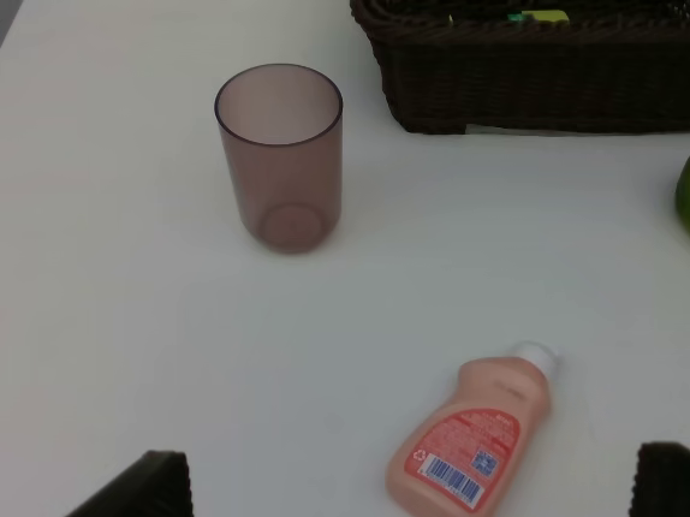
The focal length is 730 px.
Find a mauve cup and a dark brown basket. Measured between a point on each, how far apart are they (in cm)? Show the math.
Mauve cup: at (279, 111), depth ≈ 43.7 cm
Dark brown basket: at (631, 66), depth ≈ 47.4 cm
Gap in the image plane ≈ 22.5 cm
Depth gap = 47.4 - 43.7 = 3.7 cm
Straight-line distance = √(gap in the image plane² + depth gap²) = √(22.5² + 3.7²) = 22.8 cm
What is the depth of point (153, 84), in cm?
54.7
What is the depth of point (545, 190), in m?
0.51
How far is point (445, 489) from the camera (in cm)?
35.0
